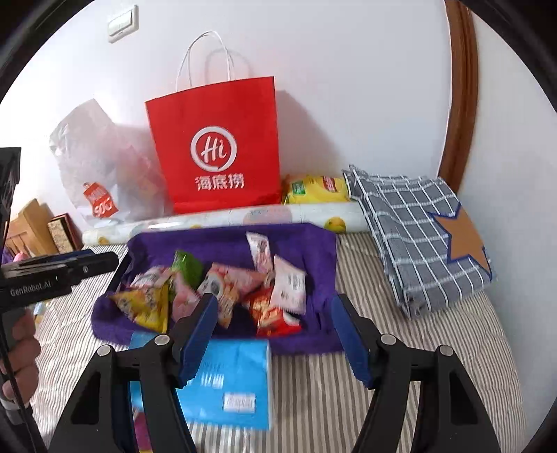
Relative to the camera, is the spot at pixel (269, 139) farther off than the spot at pixel (147, 283)?
Yes
What's the length of the vector from the spot at pixel (147, 283) to the spot at pixel (290, 202)? Use m. Digits only.
0.289
How far away from the viewer does the spot at pixel (360, 369) sit? Use m. Digits only.
0.066
